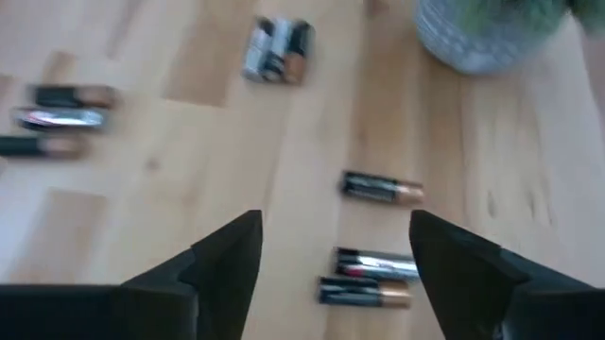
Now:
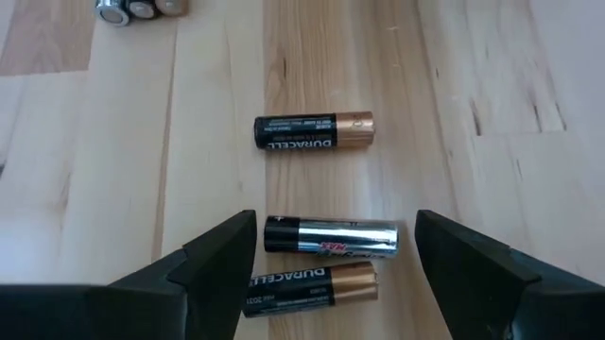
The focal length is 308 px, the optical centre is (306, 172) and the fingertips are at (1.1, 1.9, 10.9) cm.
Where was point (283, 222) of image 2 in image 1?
[350, 251]
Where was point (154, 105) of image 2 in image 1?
[269, 144]
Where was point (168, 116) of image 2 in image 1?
[278, 154]
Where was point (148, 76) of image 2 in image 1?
[268, 122]
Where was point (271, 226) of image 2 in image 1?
[342, 252]
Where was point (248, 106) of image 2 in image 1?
[334, 160]
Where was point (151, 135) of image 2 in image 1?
[264, 165]
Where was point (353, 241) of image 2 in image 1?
[393, 267]
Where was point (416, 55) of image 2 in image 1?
[456, 148]
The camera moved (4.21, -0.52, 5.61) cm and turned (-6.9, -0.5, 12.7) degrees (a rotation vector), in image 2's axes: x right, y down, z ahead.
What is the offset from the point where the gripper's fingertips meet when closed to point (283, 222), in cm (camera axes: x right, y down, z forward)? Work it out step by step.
Same point in image 1: (350, 251)
Lens distortion: small
Without the rotation = (350, 251) rotated by (6.9, 0.5, -12.7) degrees = (364, 201)
Disparity in x = 364 - 283 = 81 px
Pixels from centre = 364 - 306 = 58 px
Depth = (focal length * move right - pixels from centre * move ahead) / disparity = (308 * 4.21 - 58 * 5.61) / 81 = (1296.68 - 325.38) / 81 = 971.3 / 81 = 12.0 cm
Right of the camera = (x - centre x) * depth / focal length = (283 - 306) * 12.0 / 308 = -0.9 cm
Down from the camera = (y - centre y) * depth / focal length = (222 - 172) * 12.0 / 308 = 1.9 cm
Offset = (right, down, depth) - fingertips = (-0.9, 1.9, 12.0) - (1.1, 1.9, 10.9) = (-2.0, 0.0, 1.1) cm
Between the fingers? maybe
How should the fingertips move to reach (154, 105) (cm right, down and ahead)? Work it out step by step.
Same point in image 1: (269, 144)
Lens distortion: small
Without the rotation = (269, 144) rotated by (6.9, 0.5, -12.7) degrees = (262, 115)
Disparity in x = 262 - 154 = 108 px
Pixels from centre = 262 - 306 = -44 px
Depth = (focal length * move right - pixels from centre * move ahead) / disparity = (308 * 4.21 - (-44) * 5.61) / 108 = (1296.68 - (-246.84)) / 108 = 1543.52 / 108 = 14.3 cm
Right of the camera = (x - centre x) * depth / focal length = (154 - 306) * 14.3 / 308 = -7.1 cm
Down from the camera = (y - centre y) * depth / focal length = (105 - 172) * 14.3 / 308 = -3.1 cm
Offset = (right, down, depth) - fingertips = (-7.1, -3.1, 14.3) - (1.1, 1.9, 10.9) = (-8.2, -5.0, 3.4) cm
Between the fingers? no
